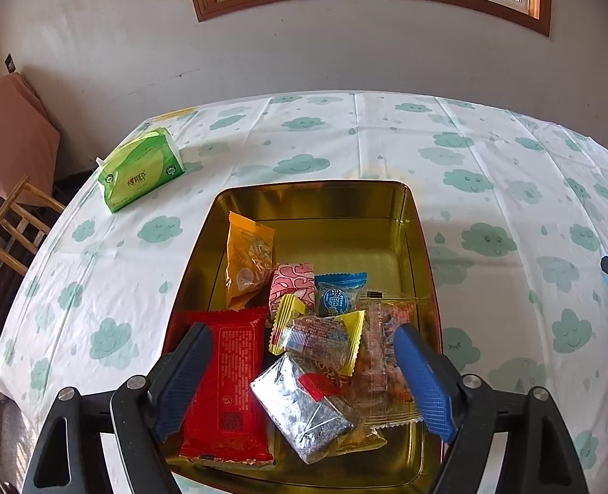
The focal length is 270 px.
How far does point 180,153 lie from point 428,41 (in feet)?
3.421

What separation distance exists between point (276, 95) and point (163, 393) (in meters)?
0.574

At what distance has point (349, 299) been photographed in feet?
0.606

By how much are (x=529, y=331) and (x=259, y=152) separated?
1.280 feet

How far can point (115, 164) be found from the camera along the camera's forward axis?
0.324m

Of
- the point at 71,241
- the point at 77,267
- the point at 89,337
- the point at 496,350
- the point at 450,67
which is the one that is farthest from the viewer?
the point at 450,67

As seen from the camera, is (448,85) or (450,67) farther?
(448,85)

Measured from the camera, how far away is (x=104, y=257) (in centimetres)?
29.1

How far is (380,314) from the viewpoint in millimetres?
180

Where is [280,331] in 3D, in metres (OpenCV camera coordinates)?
(-0.016, 0.055, 0.170)

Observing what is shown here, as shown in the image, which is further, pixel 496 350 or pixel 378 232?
pixel 378 232

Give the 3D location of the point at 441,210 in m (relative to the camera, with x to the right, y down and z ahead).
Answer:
(0.147, -0.040, 0.262)

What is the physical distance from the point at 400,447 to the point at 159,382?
0.162 m

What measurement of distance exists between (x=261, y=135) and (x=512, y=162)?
393mm

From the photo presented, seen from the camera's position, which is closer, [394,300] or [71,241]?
[394,300]

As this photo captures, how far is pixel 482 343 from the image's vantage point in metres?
0.174

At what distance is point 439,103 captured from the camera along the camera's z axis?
42.9cm

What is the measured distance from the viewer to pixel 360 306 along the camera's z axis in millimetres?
185

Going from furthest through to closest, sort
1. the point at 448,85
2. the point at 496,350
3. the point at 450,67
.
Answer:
the point at 448,85
the point at 450,67
the point at 496,350

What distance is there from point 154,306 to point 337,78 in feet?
3.714

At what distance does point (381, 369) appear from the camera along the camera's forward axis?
153mm

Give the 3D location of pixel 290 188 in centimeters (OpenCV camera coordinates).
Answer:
(-1.2, -5.3, 24.2)

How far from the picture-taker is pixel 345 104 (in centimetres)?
44.0
